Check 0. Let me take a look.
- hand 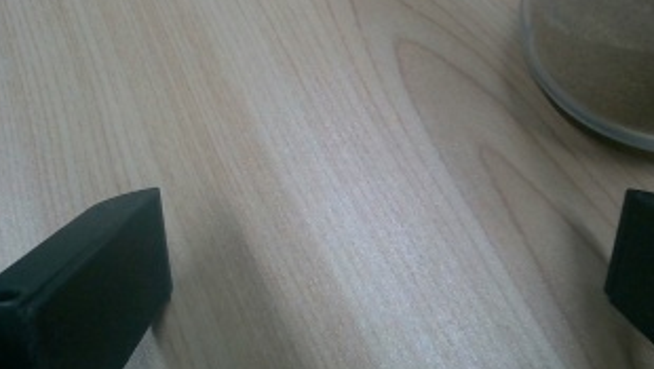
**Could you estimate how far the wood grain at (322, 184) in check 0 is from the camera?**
about 11.1 cm

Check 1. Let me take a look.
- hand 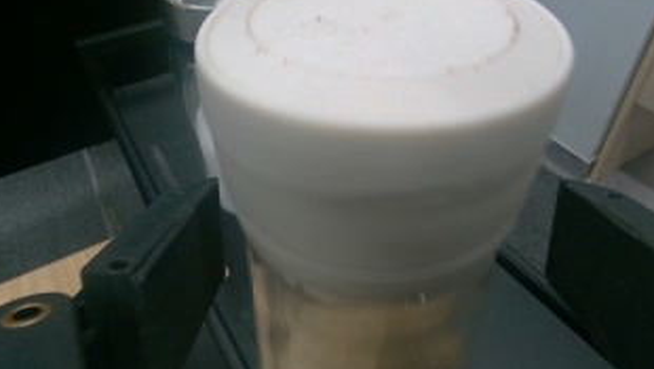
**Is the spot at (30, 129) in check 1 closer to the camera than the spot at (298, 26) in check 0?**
no

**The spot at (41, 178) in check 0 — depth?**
about 11.5 cm

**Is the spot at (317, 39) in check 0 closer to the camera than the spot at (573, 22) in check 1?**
yes

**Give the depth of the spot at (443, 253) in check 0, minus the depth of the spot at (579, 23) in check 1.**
-140.7 cm

